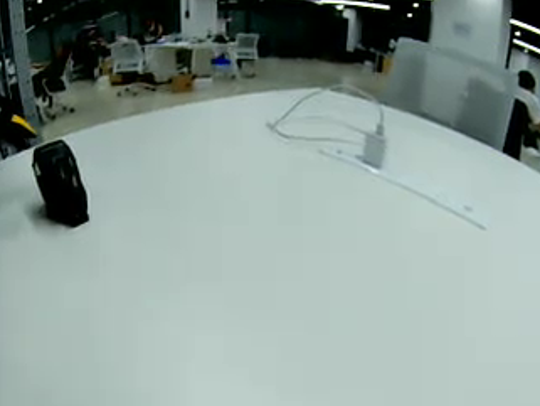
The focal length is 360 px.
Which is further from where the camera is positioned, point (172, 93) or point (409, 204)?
point (172, 93)

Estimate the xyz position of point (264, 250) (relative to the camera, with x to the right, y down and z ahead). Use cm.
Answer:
(-0.5, 4.5, 33.6)

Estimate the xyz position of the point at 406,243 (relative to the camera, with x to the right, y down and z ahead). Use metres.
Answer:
(0.151, 0.039, 0.372)

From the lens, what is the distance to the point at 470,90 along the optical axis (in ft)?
3.239

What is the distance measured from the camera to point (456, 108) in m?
1.018

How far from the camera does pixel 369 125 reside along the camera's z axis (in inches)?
32.20

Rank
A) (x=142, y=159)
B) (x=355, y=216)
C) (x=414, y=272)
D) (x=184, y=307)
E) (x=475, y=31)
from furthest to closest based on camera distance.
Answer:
1. (x=475, y=31)
2. (x=142, y=159)
3. (x=355, y=216)
4. (x=414, y=272)
5. (x=184, y=307)

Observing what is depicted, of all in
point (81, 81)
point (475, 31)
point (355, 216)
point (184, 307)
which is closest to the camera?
point (184, 307)

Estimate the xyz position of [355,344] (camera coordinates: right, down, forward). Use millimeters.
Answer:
(65, 101, 242)

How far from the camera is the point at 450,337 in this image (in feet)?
0.834

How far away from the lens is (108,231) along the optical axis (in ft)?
1.125

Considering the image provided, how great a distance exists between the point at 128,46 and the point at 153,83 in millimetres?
608

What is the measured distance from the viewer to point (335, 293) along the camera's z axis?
11.37 inches

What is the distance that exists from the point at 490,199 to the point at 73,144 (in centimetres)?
74.9

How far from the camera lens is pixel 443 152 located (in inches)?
28.45

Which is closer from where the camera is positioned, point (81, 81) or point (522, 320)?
point (522, 320)

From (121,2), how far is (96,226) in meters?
5.823

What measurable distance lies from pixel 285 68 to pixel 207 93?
196.3 cm

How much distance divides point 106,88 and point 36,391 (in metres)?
4.753

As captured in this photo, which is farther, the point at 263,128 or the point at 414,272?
the point at 263,128

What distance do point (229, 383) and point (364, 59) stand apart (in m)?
6.223

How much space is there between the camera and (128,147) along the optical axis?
22.31 inches

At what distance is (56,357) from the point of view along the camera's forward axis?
201mm
